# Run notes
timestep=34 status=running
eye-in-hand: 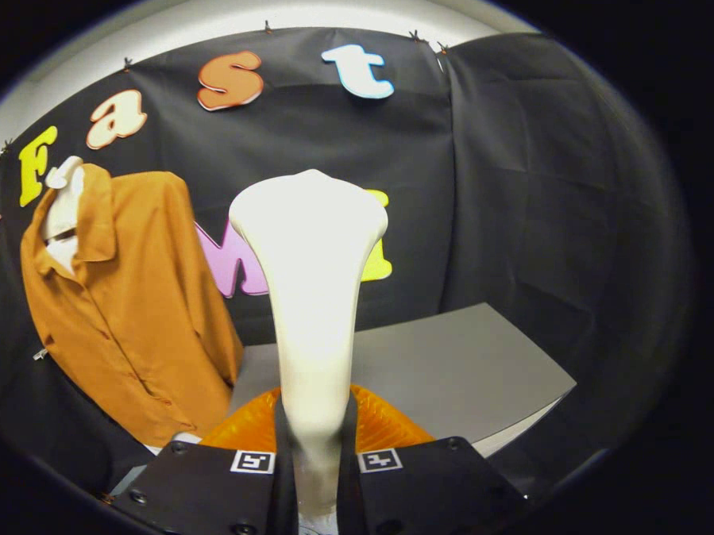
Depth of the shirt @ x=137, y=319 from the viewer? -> 0.258 meters
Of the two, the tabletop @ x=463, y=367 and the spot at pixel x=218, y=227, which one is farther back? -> The spot at pixel x=218, y=227
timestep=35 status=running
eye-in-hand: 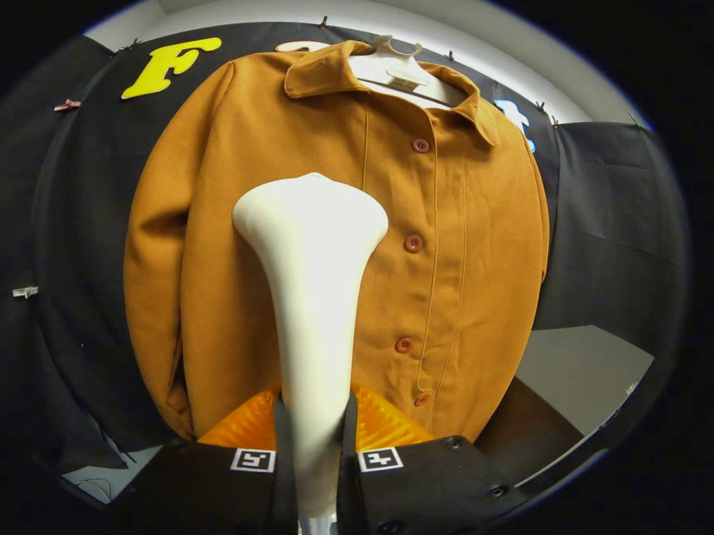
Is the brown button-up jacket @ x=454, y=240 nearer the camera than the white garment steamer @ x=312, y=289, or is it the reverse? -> The white garment steamer
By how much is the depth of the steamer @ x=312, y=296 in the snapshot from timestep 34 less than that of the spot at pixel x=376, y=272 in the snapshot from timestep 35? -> 0.091 meters
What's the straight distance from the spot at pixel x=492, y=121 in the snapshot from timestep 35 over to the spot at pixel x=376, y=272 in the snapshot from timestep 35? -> 0.239 meters
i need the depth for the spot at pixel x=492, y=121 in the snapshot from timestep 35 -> 0.215 meters
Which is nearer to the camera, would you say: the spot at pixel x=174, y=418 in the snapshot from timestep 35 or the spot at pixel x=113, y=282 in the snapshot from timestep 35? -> The spot at pixel x=174, y=418 in the snapshot from timestep 35
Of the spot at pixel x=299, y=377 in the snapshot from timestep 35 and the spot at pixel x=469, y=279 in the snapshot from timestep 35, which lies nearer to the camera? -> The spot at pixel x=299, y=377 in the snapshot from timestep 35
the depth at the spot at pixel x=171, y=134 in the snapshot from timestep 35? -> 0.146 meters
